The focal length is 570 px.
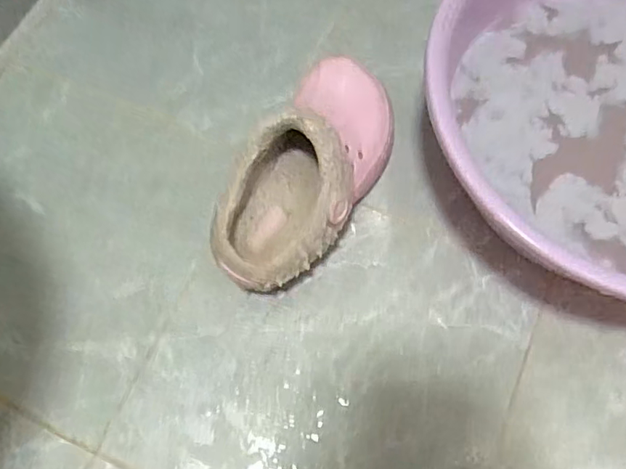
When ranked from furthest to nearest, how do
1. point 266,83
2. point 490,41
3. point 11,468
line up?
point 266,83 > point 490,41 > point 11,468

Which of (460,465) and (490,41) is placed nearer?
(460,465)

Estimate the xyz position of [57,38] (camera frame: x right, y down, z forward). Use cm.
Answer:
(-28.7, -22.1, 63.9)

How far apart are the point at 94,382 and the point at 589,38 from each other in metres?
0.55

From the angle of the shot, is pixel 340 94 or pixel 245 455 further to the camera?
pixel 340 94

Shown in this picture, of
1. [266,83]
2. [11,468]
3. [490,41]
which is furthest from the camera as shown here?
[266,83]

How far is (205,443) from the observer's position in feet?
1.54

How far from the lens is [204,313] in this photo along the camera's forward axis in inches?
20.10

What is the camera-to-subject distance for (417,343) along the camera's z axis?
1.641ft

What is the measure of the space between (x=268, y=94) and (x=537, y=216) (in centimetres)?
29.6

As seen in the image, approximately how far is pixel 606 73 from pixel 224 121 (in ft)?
1.20

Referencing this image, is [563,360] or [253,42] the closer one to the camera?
[563,360]

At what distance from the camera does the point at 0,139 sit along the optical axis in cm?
57.7

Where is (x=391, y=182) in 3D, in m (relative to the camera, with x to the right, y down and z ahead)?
(0.077, -0.051, 0.562)

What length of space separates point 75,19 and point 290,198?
35.0cm

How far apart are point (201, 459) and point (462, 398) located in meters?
0.22

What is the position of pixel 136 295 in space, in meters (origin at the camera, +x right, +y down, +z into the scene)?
(-0.160, 0.056, 0.518)

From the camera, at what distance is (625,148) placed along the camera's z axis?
1.621 feet

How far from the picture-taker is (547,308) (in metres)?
0.51

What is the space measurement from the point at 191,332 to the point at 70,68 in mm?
333

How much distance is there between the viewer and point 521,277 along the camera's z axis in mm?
522

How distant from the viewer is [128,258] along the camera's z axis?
53.2 centimetres

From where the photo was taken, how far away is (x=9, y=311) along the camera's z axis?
512mm
